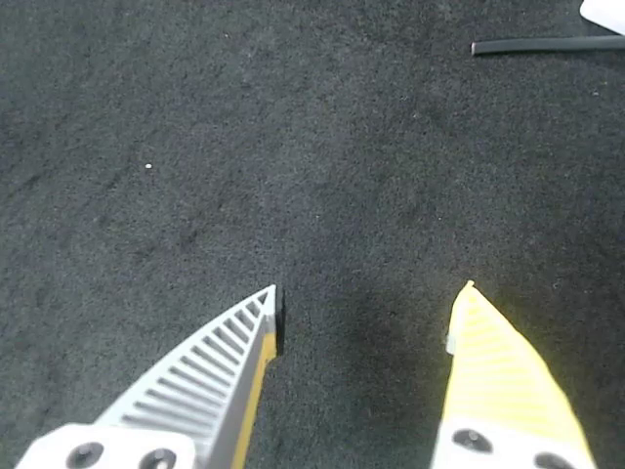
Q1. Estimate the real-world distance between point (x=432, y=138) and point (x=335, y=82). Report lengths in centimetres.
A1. 4.4 centimetres.

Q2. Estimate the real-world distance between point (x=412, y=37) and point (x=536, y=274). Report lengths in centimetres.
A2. 10.1 centimetres.

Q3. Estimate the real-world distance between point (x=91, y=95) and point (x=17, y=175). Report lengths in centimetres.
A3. 4.3 centimetres.

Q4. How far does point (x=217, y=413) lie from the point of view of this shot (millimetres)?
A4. 83 millimetres.

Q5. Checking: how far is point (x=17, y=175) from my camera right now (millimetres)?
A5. 177 millimetres.

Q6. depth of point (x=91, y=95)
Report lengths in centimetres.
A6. 18.1 centimetres.

